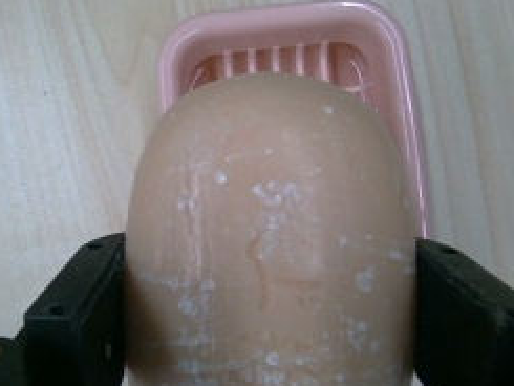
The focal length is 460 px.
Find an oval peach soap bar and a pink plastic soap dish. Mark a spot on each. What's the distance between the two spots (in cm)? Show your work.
Oval peach soap bar: pixel (271, 248), depth ≈ 6.8 cm
Pink plastic soap dish: pixel (332, 40), depth ≈ 14.9 cm
Gap in the image plane ≈ 7.2 cm
Depth gap = 14.9 − 6.8 = 8.1 cm
Distance = √(gap in the image plane² + depth gap²) = √(7.2² + 8.1²) = 10.8 cm
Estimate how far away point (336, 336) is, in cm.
6.8
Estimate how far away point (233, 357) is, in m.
0.07
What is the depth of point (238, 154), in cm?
7.0
